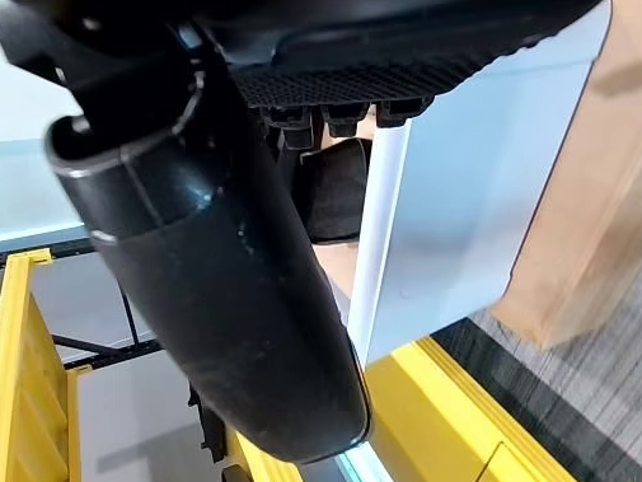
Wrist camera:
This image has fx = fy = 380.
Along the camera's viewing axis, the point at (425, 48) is 64 mm out.
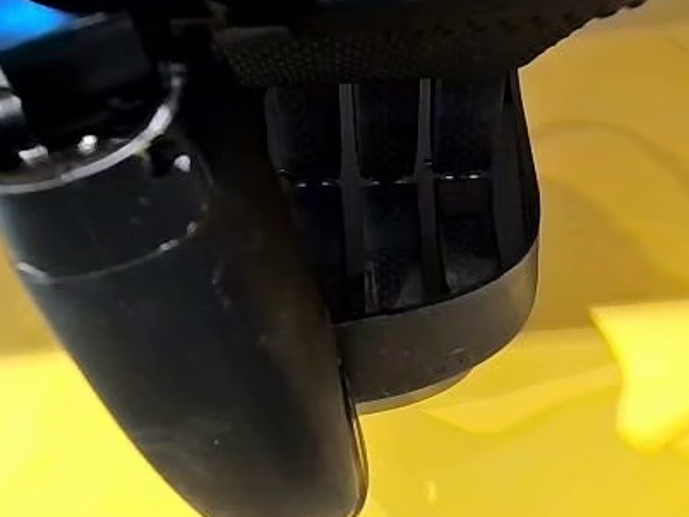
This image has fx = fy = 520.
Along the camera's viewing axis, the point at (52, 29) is 52 mm out.
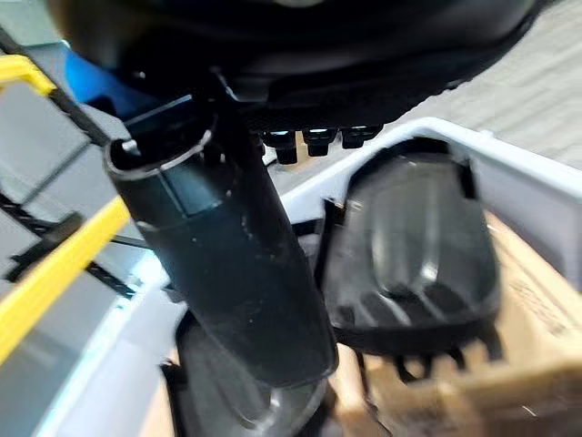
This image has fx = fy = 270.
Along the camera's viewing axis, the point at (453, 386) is 165 mm out.
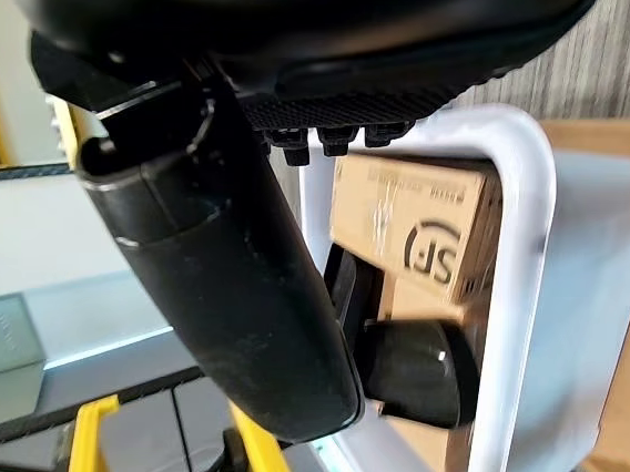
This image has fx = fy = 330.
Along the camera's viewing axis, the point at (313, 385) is 80 mm out.
